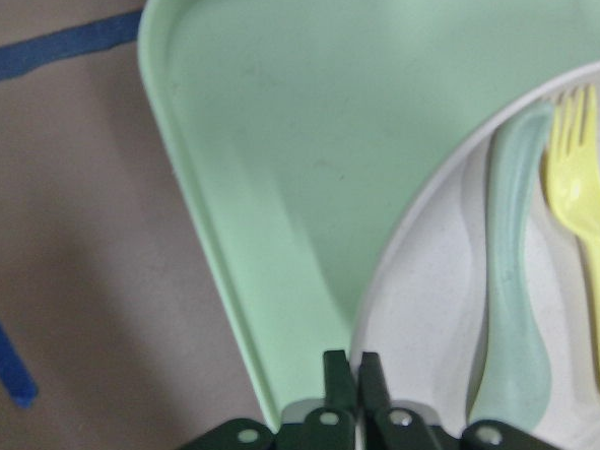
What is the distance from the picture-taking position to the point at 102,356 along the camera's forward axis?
0.217 meters

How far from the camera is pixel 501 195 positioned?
0.178 meters

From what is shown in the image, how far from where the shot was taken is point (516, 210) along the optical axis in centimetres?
18.0

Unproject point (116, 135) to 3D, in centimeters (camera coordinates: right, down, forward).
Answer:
(-7.7, -3.7, 20.1)

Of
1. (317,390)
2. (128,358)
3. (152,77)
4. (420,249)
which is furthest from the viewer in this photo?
(317,390)

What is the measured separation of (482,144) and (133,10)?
0.489 ft

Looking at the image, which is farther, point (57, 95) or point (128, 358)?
point (128, 358)

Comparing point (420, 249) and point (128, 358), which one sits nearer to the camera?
point (420, 249)

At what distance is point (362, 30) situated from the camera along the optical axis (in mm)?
212

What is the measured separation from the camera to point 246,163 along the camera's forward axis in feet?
0.707

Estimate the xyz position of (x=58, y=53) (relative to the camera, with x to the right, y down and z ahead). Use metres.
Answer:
(-0.095, -0.067, 0.189)

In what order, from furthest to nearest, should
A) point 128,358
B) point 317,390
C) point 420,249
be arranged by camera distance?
point 317,390 → point 128,358 → point 420,249

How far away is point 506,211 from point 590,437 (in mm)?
123

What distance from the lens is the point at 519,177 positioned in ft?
0.577

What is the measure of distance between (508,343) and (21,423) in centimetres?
21.5

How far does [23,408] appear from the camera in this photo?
0.213 meters

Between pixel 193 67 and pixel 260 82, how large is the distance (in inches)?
1.14

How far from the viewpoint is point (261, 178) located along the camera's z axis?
0.218 m

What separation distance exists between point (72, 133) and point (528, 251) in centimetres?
19.2

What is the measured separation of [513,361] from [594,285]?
0.049 m

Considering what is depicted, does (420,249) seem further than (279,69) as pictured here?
No

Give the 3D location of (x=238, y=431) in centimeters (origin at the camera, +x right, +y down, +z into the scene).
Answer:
(-1.4, 4.5, 10.4)

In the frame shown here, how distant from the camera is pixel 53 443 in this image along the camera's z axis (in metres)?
0.220
